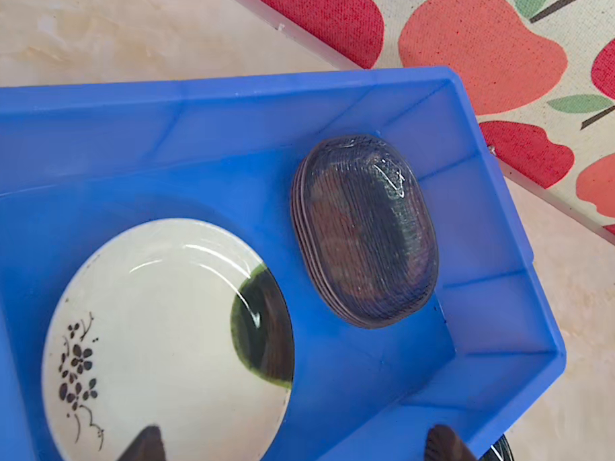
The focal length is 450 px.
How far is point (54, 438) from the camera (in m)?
0.225
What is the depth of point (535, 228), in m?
0.568
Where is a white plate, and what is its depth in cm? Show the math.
Location: (170, 299)
Edge pixels: (50, 323), (287, 402)
Size in pixels = √((287 − 50)² + (402 − 323)²) = 250 px
Real size ≈ 14.9 cm
Distance = focal length × real size / size in pixels = 450 × 14.9 / 250 = 26.8 cm
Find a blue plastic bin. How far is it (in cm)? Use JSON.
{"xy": [54, 164], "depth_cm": 24.4}
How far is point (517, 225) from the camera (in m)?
0.369
